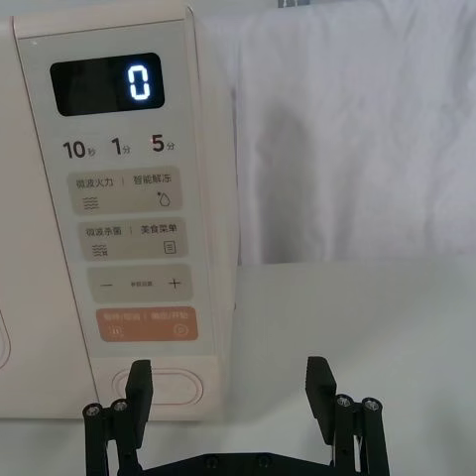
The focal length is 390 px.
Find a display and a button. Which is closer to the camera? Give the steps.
Display: at (117, 83), depth ≈ 18.0 cm
Button: at (164, 283), depth ≈ 21.6 cm
Depths: 18.0 < 21.6
Closer: display
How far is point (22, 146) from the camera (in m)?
0.20
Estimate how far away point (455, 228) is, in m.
0.54
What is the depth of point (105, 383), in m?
0.25
